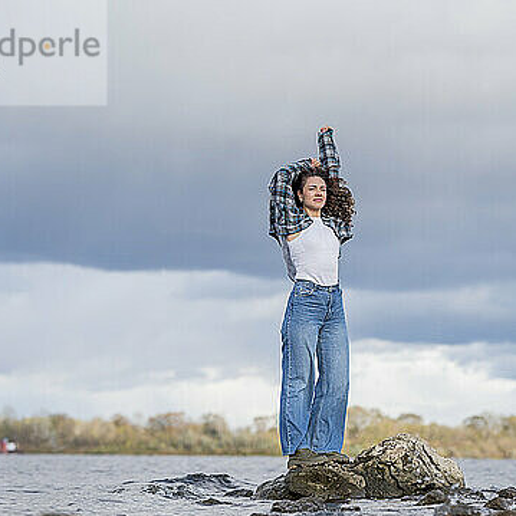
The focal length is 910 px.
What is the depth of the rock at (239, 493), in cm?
1104.3
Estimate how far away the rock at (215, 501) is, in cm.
965.6
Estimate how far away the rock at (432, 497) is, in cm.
881.2
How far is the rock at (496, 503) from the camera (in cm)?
800.0
